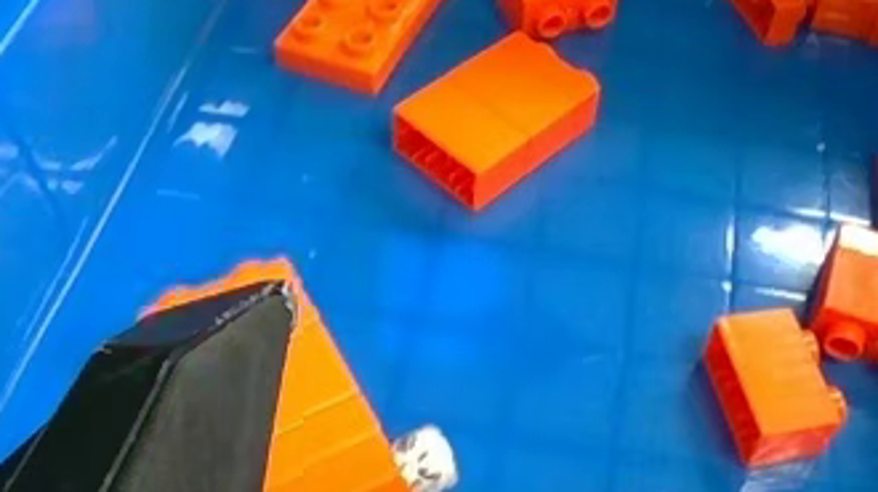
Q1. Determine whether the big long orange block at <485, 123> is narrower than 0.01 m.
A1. no

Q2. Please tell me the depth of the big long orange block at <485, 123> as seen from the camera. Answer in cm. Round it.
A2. 25 cm

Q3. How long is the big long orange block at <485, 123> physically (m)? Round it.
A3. 0.05 m

